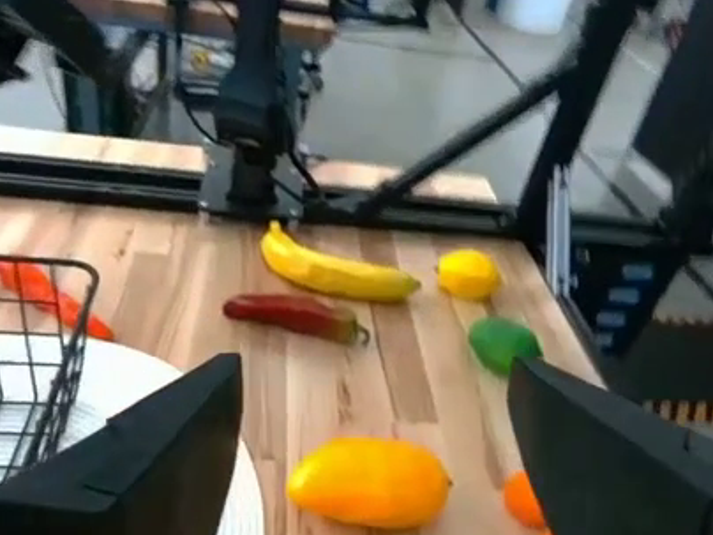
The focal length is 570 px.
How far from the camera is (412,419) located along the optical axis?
495 millimetres

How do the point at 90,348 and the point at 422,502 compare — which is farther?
the point at 90,348

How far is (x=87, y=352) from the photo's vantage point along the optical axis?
49.1 cm

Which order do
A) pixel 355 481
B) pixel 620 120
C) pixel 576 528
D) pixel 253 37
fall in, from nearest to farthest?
1. pixel 576 528
2. pixel 355 481
3. pixel 253 37
4. pixel 620 120

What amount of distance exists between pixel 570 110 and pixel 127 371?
57.2cm

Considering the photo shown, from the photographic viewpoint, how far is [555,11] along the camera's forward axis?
13.645 ft

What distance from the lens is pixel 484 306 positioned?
2.134 feet

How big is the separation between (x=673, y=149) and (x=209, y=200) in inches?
115.75

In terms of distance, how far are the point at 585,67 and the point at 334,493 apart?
0.550m

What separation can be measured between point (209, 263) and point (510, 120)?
39.0 centimetres

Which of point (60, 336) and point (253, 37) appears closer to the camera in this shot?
point (60, 336)

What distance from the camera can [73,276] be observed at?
1.859 ft

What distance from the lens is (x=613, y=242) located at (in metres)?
0.797

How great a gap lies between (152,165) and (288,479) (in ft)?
1.666

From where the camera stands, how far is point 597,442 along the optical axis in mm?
79

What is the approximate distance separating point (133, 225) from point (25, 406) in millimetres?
274

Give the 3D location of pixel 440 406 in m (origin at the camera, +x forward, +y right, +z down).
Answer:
(0.512, 0.074, 0.125)

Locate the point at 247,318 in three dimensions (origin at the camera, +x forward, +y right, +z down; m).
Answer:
(0.556, -0.107, 0.050)

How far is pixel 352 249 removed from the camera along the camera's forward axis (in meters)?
0.695

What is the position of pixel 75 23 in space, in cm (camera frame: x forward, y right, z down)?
(24.8, -12.4, -10.7)

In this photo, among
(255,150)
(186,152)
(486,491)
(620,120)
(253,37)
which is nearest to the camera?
(486,491)

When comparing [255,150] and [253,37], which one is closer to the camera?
[253,37]

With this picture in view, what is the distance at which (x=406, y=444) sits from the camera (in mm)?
414
